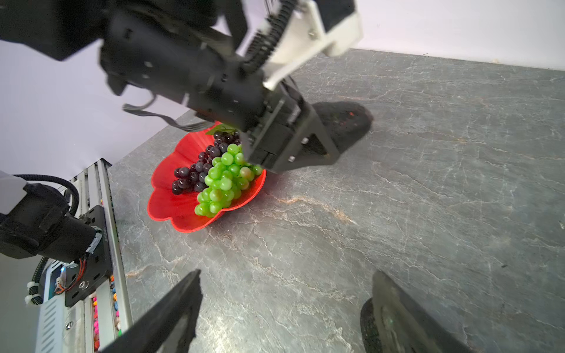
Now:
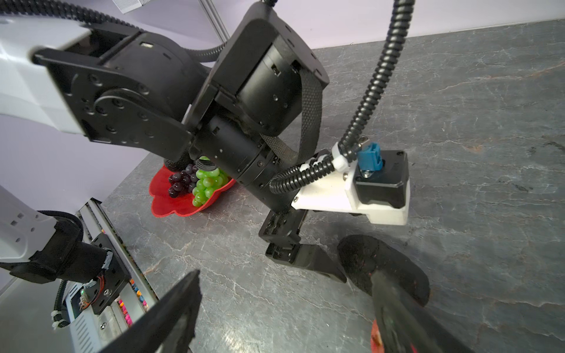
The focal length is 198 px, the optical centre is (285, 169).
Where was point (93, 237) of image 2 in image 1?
[90, 206]
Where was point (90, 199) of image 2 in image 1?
[100, 159]
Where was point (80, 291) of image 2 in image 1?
[62, 267]
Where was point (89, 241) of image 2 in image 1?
[85, 208]
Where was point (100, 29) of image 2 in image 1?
moved
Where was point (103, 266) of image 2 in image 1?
[88, 250]
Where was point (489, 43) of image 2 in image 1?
out of view
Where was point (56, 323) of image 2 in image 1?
[29, 297]
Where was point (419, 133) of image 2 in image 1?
[518, 218]
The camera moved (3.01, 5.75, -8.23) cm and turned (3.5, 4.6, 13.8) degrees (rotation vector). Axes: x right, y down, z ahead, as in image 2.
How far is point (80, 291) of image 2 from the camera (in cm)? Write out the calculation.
Same point in image 1: (62, 267)
Lens distortion: small, but non-square pixels can throw off triangulation
Depth ≈ 40.1 cm
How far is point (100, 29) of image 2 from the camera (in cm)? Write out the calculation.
Same point in image 1: it moved, so can't triangulate
Depth ≈ 14.2 cm
